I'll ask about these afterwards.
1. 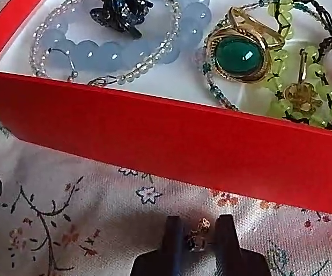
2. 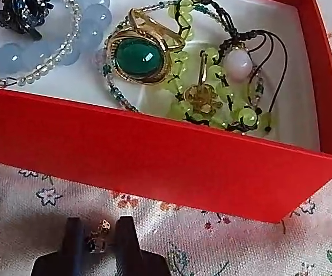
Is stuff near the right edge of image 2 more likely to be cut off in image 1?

yes

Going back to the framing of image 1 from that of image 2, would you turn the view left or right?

left

